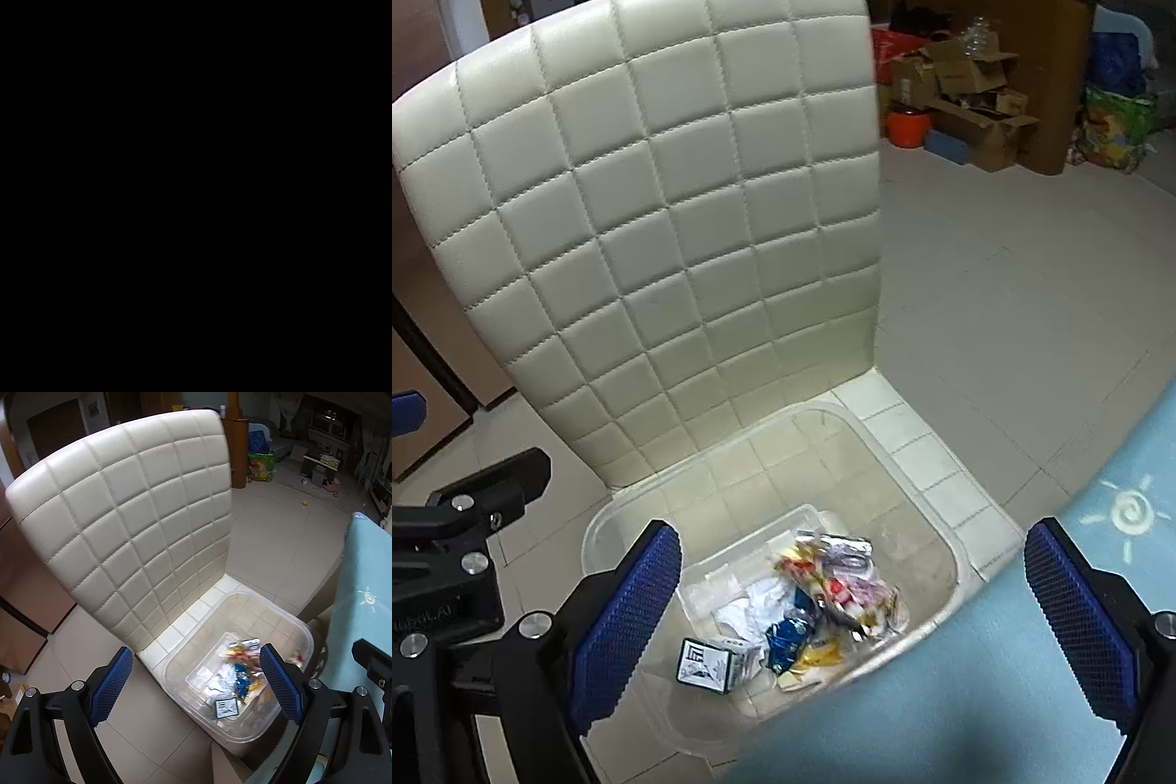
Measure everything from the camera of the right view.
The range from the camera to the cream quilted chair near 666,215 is 36.8 centimeters.
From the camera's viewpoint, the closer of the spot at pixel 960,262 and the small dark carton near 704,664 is the small dark carton near 704,664.
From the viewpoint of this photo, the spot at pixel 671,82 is 29.8 centimeters away.
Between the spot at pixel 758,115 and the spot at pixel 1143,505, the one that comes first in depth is the spot at pixel 1143,505.
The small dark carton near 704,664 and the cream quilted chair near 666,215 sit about 36.3 centimeters from each other.
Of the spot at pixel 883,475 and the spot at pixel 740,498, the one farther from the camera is the spot at pixel 740,498.
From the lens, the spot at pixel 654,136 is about 32.1 centimeters away.
